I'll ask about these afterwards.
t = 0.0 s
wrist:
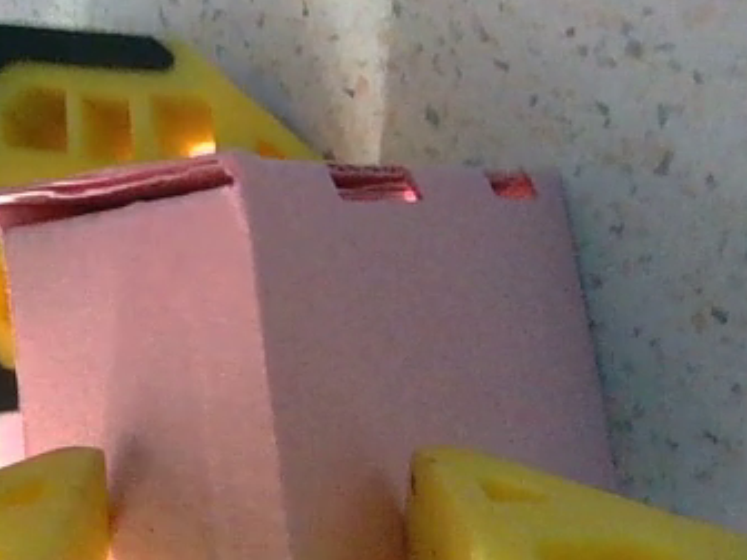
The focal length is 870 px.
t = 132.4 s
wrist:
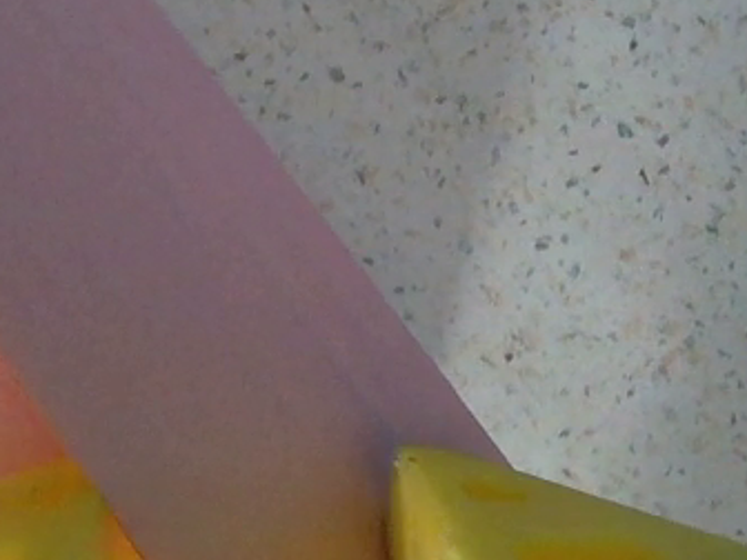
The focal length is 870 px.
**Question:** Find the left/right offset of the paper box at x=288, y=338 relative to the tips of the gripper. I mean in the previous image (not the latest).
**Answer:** right 0.1 inches

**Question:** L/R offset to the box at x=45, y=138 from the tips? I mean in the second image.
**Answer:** left 0.8 inches

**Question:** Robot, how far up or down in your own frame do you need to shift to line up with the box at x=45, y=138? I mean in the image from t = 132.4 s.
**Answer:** up 1.4 inches

